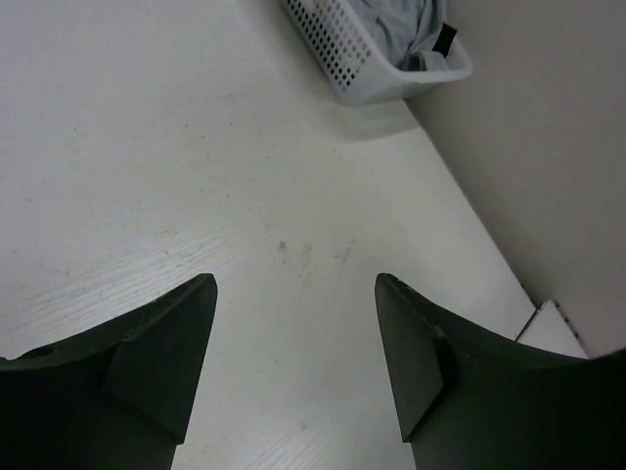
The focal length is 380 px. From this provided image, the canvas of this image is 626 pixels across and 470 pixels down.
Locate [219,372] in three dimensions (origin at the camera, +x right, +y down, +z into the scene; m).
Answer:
(-0.071, 0.109, 0.315)

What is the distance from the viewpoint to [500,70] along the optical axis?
585 mm

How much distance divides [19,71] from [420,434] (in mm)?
406

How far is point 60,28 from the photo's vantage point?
35.9 centimetres

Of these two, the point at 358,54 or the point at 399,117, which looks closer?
the point at 358,54

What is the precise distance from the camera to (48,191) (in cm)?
29.9

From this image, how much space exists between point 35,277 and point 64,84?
0.182 m

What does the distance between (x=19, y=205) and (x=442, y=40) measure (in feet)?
1.992

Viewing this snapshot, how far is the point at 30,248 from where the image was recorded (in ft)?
0.911

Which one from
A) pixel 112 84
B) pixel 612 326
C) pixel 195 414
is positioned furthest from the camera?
pixel 612 326

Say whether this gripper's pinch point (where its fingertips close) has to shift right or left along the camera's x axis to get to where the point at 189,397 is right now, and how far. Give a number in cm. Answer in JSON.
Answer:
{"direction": "left", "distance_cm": 3.2}

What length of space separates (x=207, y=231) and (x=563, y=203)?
1.782 feet

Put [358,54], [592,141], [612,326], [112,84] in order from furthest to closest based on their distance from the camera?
[612,326] → [592,141] → [358,54] → [112,84]

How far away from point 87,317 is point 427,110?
599 mm

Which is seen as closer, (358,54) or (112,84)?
(112,84)

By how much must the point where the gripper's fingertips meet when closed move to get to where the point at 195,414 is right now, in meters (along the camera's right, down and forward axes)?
(-0.081, 0.118, 0.143)

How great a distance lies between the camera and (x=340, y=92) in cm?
53.9

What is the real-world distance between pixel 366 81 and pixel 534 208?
1.158 feet

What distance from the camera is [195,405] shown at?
0.295 meters

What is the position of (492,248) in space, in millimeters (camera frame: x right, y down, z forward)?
(303, 13, 616)

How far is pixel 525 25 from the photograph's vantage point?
54.5 centimetres

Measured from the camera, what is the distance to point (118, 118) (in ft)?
1.165

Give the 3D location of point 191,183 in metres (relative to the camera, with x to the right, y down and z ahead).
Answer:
(-0.111, -0.055, 0.370)

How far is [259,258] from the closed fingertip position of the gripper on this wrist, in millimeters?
232

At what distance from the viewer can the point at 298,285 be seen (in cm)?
39.0

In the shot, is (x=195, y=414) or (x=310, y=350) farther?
(x=310, y=350)

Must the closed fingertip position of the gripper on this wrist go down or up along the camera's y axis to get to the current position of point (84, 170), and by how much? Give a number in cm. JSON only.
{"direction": "up", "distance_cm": 7.5}
